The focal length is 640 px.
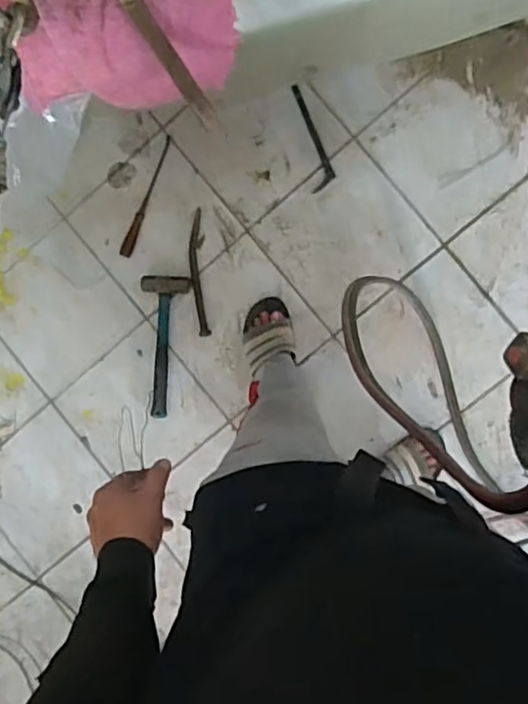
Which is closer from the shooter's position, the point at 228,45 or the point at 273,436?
the point at 273,436

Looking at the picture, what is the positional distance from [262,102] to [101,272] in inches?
21.06

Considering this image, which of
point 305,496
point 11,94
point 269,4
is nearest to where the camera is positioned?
point 305,496

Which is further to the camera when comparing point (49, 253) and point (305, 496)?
point (49, 253)

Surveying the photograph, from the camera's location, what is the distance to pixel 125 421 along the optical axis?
1535mm

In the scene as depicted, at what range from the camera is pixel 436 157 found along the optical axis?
1.51 meters

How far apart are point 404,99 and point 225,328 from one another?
2.142ft

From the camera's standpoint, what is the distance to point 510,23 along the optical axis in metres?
1.45

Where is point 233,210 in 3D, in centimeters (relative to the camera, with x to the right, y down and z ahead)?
(-7.3, -32.4, 152.8)

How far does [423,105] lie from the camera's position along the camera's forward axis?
59.45 inches

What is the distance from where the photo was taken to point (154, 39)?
856 mm

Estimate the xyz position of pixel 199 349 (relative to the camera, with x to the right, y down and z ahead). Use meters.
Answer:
(-0.154, -0.002, 1.514)

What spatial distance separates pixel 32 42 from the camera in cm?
85.8

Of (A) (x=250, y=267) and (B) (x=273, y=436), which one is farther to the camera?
(A) (x=250, y=267)

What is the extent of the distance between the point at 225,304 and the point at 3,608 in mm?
925

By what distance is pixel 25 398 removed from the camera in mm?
1542

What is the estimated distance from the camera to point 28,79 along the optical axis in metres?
0.89

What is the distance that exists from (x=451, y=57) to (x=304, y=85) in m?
0.33

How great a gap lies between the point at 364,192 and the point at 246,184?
0.27 meters

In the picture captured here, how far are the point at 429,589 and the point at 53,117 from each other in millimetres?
843

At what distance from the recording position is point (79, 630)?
501 mm

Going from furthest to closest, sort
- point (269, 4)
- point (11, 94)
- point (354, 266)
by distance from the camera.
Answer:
point (354, 266) > point (269, 4) > point (11, 94)

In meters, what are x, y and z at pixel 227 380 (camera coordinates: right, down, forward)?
(-0.086, 0.071, 1.502)
